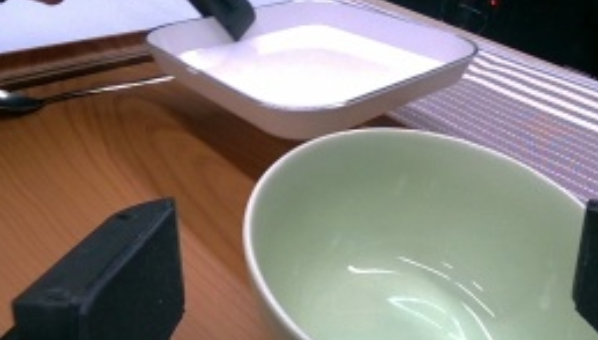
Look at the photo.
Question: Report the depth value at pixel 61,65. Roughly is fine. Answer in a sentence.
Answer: The picture puts pixel 61,65 at a depth of 37 cm.

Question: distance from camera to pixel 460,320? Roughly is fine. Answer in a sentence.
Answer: Pixel 460,320 sits 20 cm from the camera.

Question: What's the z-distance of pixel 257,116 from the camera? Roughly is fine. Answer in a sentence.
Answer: Along the camera's viewing axis, pixel 257,116 is 25 cm out.

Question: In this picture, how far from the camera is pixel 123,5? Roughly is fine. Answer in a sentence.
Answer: The depth of pixel 123,5 is 52 cm.

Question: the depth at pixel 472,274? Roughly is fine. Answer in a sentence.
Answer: The distance between the lens and pixel 472,274 is 20 cm.

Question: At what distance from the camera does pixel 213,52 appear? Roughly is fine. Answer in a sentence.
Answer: From the lens, pixel 213,52 is about 32 cm away.

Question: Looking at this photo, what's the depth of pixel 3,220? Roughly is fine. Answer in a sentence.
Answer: Pixel 3,220 is at a depth of 24 cm.

